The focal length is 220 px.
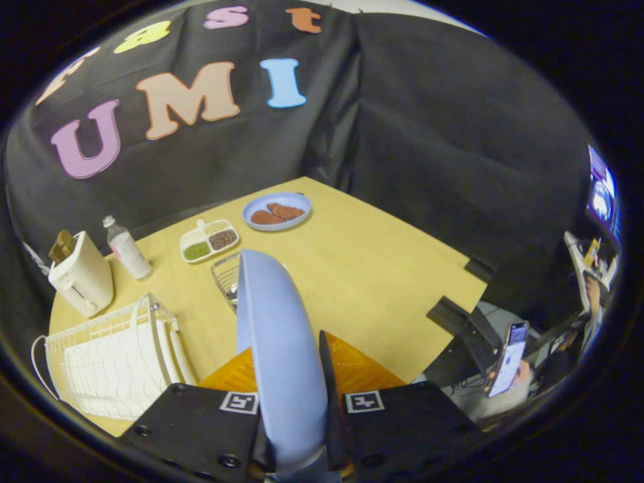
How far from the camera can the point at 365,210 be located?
64.8cm

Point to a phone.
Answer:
(509, 359)

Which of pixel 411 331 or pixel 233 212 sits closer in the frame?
pixel 411 331

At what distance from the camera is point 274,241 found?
0.535 meters

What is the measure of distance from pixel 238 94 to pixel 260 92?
0.296 feet

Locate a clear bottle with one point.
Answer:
(128, 248)

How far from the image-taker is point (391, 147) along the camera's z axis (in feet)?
2.966

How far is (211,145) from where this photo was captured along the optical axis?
2.250 feet

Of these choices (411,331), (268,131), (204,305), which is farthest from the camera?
(268,131)

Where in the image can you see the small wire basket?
(224, 276)

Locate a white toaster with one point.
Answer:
(80, 278)

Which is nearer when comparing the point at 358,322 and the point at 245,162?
the point at 358,322

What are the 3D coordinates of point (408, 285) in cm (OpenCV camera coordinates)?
(16.8, 9.5, 39.4)

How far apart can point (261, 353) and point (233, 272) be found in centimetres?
40.3

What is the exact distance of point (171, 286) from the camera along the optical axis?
1.330 feet

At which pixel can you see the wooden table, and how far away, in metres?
(367, 275), 0.427 metres

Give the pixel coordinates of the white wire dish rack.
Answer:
(112, 359)

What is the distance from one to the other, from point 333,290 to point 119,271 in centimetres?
61.2

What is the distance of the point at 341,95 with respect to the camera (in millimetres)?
812

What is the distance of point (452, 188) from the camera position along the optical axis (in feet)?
2.497

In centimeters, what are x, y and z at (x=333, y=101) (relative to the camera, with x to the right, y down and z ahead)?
(6.8, -74.9, 82.5)

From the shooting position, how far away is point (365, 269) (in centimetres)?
44.2

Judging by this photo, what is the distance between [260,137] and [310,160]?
26.5 centimetres
